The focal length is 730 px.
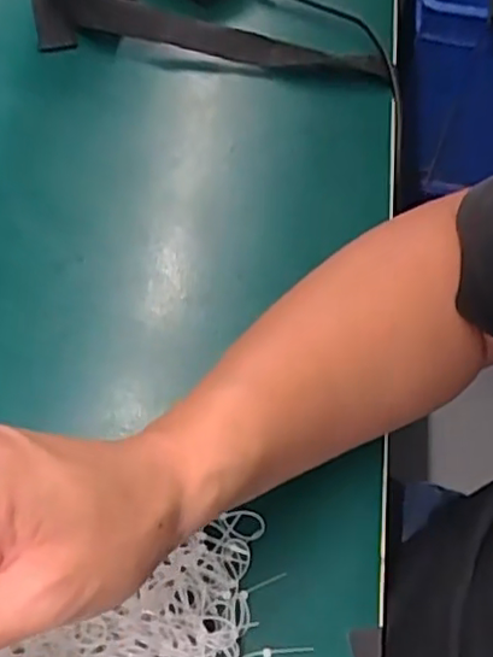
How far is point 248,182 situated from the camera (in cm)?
51.4

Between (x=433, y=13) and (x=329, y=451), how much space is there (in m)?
0.696

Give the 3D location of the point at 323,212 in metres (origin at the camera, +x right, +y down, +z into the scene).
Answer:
(0.053, -0.077, 0.512)

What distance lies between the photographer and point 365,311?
13.32 inches

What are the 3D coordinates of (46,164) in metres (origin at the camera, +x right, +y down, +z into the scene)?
(-0.130, -0.104, 0.490)

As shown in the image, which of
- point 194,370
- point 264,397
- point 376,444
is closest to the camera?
point 264,397

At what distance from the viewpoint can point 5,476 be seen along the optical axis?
0.220 m

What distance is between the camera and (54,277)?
44.6cm

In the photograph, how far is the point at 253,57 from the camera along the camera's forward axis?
0.557 metres

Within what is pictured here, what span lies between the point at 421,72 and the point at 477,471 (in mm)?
600

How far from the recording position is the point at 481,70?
922 mm

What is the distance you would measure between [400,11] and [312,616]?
85.9 cm

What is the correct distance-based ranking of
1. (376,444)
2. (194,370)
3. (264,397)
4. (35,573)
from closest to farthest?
(35,573)
(264,397)
(376,444)
(194,370)

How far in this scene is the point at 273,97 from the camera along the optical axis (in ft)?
1.799

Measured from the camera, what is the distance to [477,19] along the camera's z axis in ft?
2.890

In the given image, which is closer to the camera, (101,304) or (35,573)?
(35,573)

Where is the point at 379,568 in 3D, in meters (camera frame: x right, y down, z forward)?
(0.068, 0.123, 0.360)

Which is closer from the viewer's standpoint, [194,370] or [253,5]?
[194,370]

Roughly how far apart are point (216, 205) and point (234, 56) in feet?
0.434

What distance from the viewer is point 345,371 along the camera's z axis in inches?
13.29

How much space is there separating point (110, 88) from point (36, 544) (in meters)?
0.392

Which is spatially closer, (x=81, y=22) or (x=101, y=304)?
(x=101, y=304)

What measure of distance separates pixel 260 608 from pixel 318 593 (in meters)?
0.030
